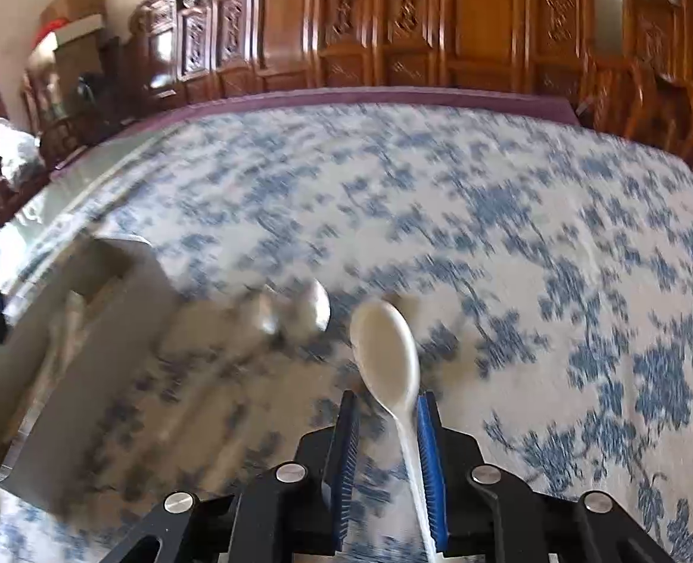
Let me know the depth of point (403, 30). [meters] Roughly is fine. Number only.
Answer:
0.99
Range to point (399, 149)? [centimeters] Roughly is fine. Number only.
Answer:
42
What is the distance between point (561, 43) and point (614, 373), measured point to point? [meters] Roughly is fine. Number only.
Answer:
1.13
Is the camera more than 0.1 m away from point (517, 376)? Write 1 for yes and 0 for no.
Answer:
1
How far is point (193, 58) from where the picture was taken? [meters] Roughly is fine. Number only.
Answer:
1.32
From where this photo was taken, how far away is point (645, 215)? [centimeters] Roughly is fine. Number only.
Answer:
28
